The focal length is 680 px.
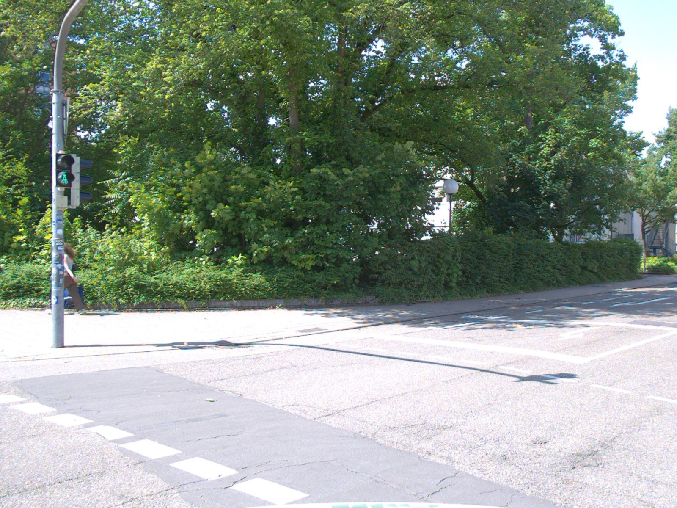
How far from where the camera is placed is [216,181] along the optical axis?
1815 cm

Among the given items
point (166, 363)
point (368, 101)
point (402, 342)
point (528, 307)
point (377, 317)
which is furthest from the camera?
point (368, 101)

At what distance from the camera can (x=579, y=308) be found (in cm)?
1827

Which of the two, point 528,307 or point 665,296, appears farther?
point 665,296

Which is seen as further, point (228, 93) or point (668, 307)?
point (228, 93)

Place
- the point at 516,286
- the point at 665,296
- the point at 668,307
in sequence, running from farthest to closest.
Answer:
the point at 516,286 → the point at 665,296 → the point at 668,307

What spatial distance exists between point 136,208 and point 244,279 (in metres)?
5.78

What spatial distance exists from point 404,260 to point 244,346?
930 centimetres

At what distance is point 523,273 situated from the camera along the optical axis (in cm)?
2621

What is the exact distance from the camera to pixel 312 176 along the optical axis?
18873 millimetres

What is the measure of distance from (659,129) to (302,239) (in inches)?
2217

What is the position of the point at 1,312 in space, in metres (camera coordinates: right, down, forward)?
(-7.99, 1.31, 16.31)

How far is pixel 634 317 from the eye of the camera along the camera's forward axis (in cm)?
1531

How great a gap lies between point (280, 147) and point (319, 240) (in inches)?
128

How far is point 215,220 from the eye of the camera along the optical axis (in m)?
19.4

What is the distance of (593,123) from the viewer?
28.9 metres

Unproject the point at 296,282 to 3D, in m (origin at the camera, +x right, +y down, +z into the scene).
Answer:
(-1.13, 0.73, 18.57)

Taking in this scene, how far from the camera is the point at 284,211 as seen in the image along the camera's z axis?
64.0 feet

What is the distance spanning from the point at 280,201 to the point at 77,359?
8.99 meters

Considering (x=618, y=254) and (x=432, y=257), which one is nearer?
(x=432, y=257)

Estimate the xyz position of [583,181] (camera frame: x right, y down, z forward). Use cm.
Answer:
(1059, -300, 2936)

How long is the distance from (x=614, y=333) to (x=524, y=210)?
643 inches

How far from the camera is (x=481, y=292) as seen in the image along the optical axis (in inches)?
933
